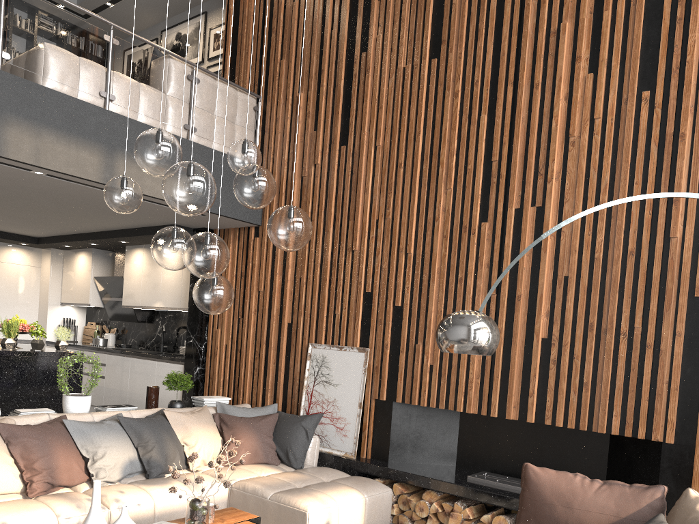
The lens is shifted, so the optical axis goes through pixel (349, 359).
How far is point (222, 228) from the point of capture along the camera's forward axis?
6.65 m

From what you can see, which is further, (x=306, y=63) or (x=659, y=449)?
(x=306, y=63)

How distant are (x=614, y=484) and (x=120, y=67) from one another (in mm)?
4932

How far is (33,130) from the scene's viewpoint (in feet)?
14.6

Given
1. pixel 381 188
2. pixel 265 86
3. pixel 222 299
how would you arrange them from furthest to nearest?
pixel 265 86 → pixel 381 188 → pixel 222 299

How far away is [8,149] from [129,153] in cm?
98

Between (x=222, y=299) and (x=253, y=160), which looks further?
(x=222, y=299)

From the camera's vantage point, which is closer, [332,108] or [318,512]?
[318,512]

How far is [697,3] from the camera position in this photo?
12.5 ft

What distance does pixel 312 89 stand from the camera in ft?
19.3

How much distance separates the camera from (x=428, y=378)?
502 centimetres

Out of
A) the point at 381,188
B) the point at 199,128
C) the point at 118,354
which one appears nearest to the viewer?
the point at 381,188

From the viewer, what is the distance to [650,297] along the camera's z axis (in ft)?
13.1

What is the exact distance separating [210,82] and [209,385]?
3.16m

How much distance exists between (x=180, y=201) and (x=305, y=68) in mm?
4064

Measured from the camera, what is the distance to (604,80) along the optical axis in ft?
13.7

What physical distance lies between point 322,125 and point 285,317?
1903mm

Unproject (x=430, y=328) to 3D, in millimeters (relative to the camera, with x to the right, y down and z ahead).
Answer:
(675, -256, 4987)

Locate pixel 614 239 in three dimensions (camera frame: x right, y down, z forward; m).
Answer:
(1.83, -0.82, 4.12)

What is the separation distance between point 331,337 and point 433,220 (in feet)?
4.80

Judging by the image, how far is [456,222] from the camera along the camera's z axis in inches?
192

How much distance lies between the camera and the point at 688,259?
3.83 meters

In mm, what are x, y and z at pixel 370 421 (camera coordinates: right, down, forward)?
(188, 559, 5382)
